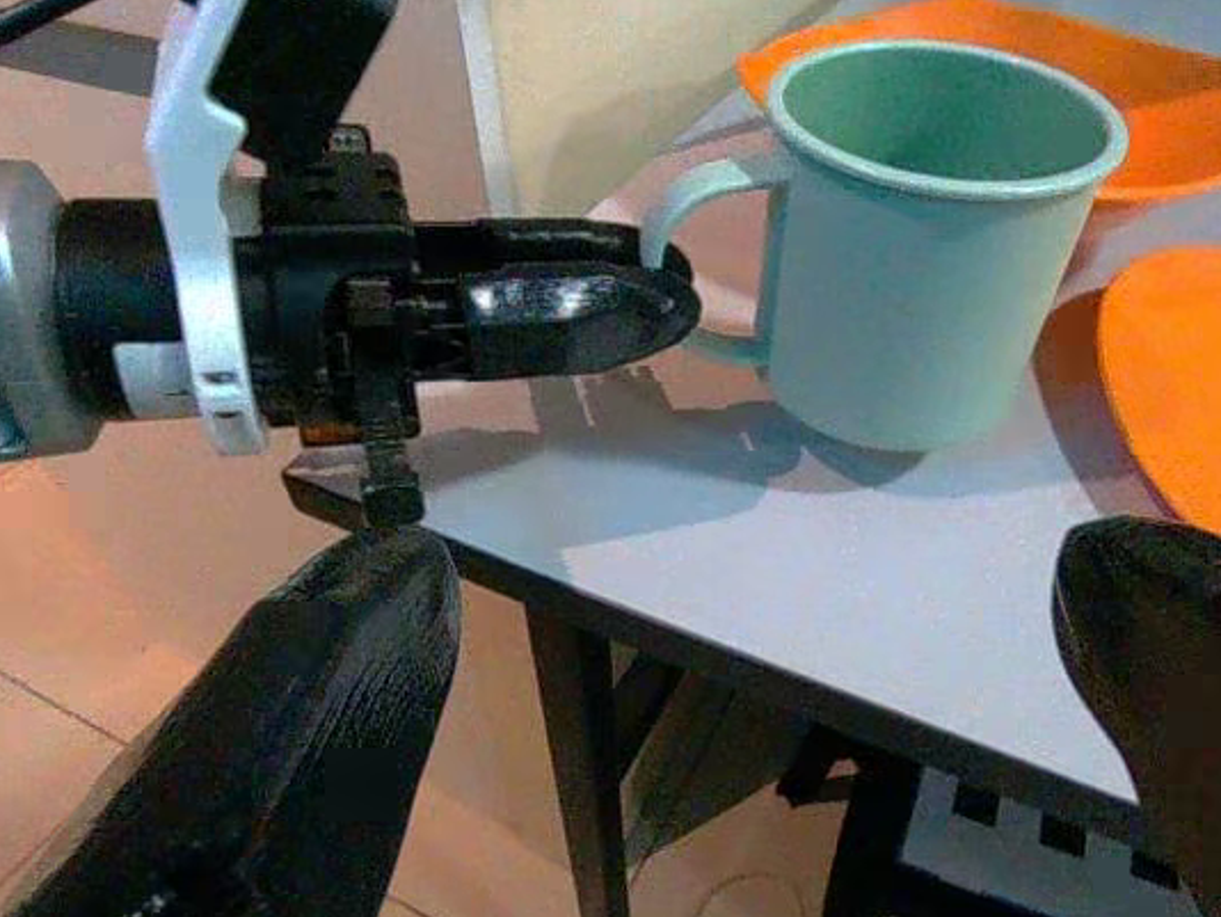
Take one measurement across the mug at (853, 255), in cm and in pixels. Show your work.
Actual span ≈ 10.6 cm
Edge pixels: (784, 406), (951, 43)
Span in the image = √((951 − 784)² + (406 − 43)²) = 400 px
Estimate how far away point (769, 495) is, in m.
0.260
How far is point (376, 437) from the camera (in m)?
0.200
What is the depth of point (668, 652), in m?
0.236
